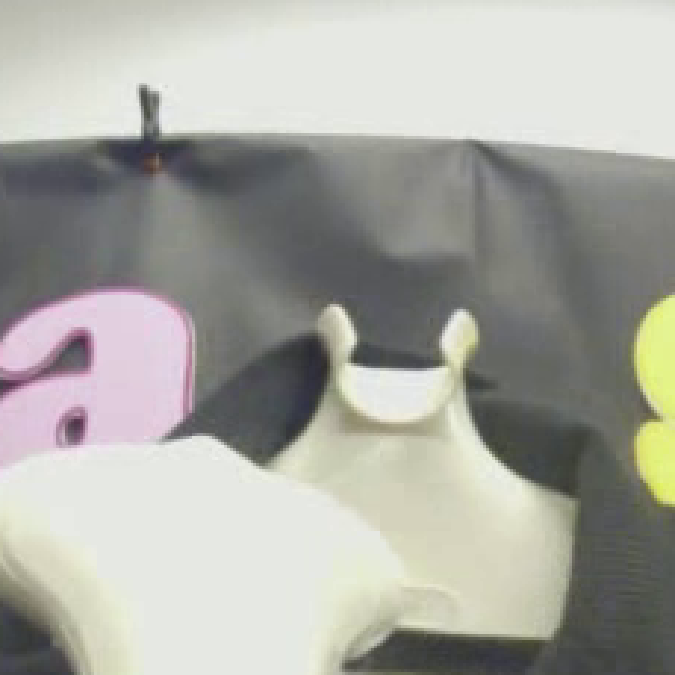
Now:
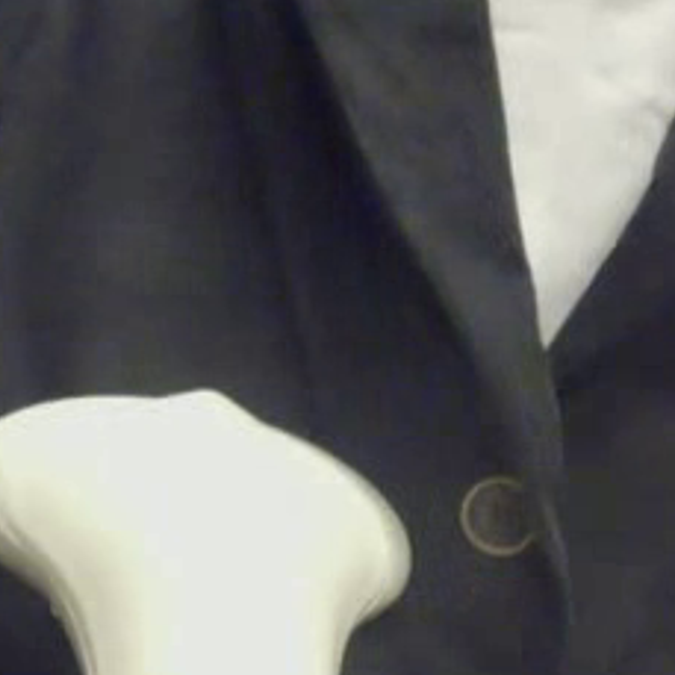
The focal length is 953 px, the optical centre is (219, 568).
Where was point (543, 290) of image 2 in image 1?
out of view
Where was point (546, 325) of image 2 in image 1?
out of view
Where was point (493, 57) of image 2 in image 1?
out of view
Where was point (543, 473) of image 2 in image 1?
out of view
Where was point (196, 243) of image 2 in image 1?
out of view
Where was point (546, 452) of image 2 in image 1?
out of view
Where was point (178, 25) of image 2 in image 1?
out of view
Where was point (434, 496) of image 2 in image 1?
out of view
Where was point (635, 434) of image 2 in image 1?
out of view
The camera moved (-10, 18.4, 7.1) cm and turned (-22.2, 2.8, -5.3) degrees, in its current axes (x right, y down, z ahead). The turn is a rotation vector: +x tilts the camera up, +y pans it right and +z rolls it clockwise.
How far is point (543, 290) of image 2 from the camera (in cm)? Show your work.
Match in image 1: out of view, so can't triangulate
Depth by eye ≈ 24.3 cm
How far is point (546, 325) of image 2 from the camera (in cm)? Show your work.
Match in image 1: out of view, so can't triangulate
Depth by eye ≈ 24.2 cm
